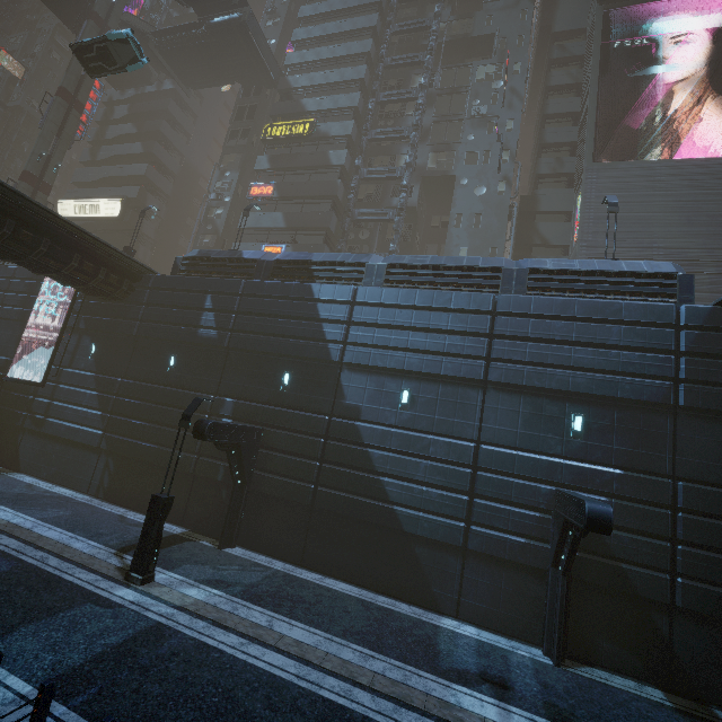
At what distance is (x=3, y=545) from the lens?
11.4m

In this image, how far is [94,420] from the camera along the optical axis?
1880 cm

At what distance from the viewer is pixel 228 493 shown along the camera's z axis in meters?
15.9

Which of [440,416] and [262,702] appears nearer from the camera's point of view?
[262,702]

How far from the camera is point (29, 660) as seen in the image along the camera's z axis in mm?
7074

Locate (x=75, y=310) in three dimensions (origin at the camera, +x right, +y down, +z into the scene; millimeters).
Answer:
(-16846, -2957, 21266)

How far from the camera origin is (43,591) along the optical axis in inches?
369

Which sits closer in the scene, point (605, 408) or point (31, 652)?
point (31, 652)

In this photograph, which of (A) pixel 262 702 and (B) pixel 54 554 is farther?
(B) pixel 54 554

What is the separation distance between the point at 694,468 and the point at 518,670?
824 centimetres

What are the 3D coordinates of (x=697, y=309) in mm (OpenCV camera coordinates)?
(11514, -1755, 12344)

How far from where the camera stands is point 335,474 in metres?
14.5

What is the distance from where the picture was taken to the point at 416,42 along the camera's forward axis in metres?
35.5

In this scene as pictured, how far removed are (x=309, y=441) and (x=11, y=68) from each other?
8154cm

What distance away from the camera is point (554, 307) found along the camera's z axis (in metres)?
13.7

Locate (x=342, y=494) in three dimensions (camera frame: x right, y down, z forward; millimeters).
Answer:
(-734, 5274, 14242)

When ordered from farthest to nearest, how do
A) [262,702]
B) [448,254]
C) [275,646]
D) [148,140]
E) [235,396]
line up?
[148,140] → [448,254] → [235,396] → [275,646] → [262,702]

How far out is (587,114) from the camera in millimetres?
27438

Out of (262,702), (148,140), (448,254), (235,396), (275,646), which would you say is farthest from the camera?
(148,140)

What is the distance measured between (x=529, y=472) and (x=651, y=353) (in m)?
5.87

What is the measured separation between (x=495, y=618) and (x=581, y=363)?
919 centimetres

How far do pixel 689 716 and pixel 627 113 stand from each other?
4973cm

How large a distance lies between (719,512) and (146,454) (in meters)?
22.1
